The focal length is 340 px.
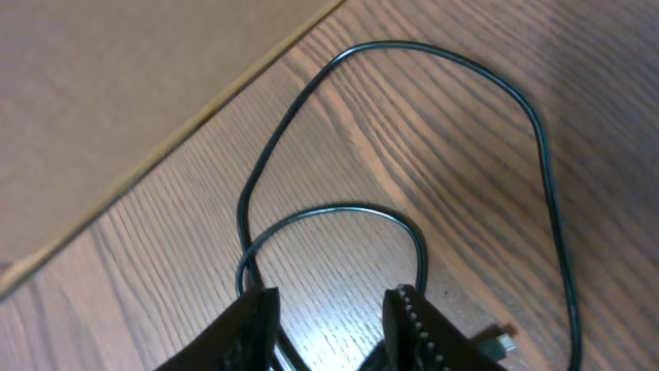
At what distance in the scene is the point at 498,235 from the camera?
0.558 feet

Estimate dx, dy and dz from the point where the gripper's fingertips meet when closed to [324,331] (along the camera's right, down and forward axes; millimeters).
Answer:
(-3, 47, 90)

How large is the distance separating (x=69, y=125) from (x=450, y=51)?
0.221m

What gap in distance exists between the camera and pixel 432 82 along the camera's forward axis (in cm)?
19.6

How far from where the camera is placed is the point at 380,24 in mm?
214

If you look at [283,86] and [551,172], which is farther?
[283,86]

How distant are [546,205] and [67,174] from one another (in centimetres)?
27.9

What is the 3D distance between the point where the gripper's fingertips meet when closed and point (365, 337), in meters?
0.098

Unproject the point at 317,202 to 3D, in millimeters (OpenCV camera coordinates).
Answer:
(-9, 10, 202)

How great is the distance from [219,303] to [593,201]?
0.699 feet

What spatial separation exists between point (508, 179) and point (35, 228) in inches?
12.06

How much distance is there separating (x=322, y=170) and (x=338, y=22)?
10.3 centimetres

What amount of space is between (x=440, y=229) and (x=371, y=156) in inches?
2.24

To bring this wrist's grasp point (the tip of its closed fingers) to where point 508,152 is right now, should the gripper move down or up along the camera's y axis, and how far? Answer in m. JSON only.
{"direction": "up", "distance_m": 0.052}

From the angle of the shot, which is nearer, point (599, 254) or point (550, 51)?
point (599, 254)

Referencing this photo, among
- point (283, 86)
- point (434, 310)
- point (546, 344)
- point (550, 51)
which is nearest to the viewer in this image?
point (434, 310)

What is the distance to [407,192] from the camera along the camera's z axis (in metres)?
0.188

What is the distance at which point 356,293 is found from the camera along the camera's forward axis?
0.606ft

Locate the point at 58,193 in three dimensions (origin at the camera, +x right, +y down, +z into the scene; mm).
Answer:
(-179, 5, 216)

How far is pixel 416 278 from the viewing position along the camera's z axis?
0.177 metres

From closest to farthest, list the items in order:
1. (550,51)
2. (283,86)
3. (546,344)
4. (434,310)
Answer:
(434,310)
(546,344)
(550,51)
(283,86)

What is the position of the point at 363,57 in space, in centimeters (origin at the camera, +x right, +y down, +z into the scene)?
(2.0, -8.2, 21.3)

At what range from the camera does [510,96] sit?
0.182m

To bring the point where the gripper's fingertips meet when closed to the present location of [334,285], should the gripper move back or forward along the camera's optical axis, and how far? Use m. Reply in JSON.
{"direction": "forward", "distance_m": 0.094}

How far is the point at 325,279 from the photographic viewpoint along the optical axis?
191 mm

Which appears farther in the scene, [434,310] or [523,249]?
[523,249]

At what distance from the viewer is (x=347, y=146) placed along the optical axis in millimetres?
204
